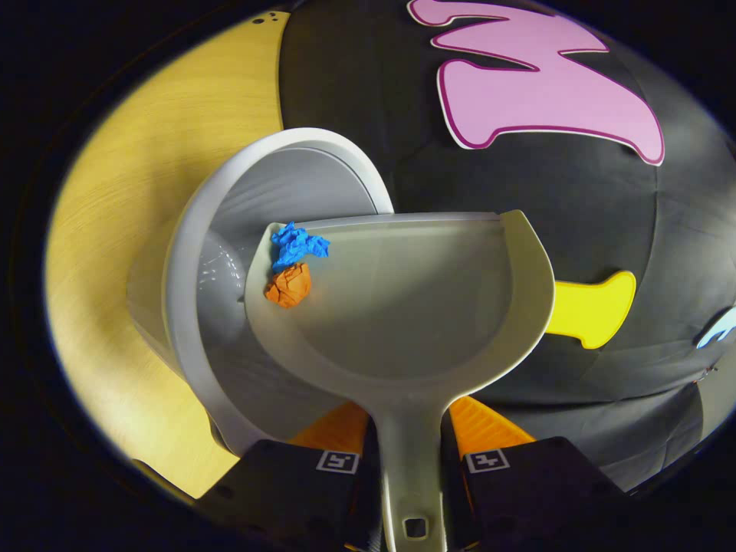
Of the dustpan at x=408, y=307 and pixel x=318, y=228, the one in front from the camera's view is the dustpan at x=408, y=307.
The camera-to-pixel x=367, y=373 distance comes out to 14 cm.
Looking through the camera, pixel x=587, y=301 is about 25 cm away.
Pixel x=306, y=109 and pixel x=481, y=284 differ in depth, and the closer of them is pixel x=481, y=284.
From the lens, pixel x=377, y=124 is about 27 cm away.
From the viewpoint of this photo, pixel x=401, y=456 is 7 cm away.
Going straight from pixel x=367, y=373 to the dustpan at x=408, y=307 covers 6 cm.
